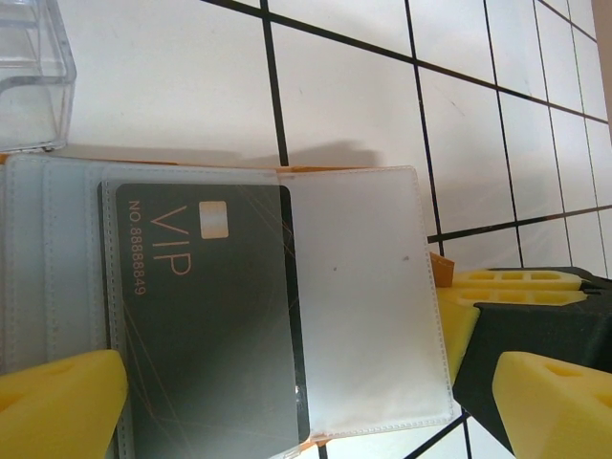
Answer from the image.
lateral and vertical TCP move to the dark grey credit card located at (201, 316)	30 millimetres to the left and 4 millimetres up
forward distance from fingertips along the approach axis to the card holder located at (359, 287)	42 millimetres
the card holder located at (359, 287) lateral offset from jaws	18 millimetres to the right
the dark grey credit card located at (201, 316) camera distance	105 millimetres
